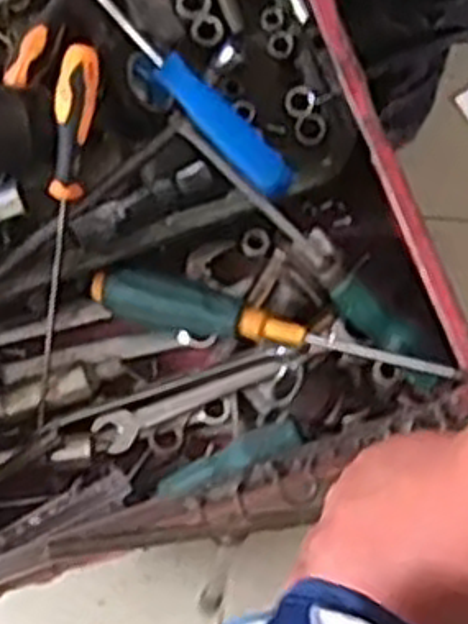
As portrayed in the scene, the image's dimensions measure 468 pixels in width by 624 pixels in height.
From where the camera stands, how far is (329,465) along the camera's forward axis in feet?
1.961

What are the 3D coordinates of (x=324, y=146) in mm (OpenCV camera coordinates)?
(54, -99, 663)

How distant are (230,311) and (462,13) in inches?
37.48

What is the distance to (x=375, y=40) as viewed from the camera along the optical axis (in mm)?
1466

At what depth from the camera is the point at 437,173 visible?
1.511 meters

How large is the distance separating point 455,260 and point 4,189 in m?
0.964

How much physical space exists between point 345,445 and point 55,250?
203 mm

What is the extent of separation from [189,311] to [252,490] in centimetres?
11.6

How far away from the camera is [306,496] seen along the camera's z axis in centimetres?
58.8

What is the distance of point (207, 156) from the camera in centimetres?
64.8

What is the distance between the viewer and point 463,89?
1513 millimetres

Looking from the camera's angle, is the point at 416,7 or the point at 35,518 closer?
the point at 35,518

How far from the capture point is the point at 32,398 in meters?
0.664

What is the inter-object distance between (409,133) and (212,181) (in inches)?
34.95

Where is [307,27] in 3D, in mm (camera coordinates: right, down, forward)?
(45, -174, 673)

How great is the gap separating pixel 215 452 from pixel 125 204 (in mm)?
158

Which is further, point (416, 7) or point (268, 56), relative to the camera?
point (416, 7)

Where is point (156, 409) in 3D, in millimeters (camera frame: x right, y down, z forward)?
(-47, 59, 669)

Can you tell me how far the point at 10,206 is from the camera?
2.103 feet

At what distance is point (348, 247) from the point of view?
71.1cm
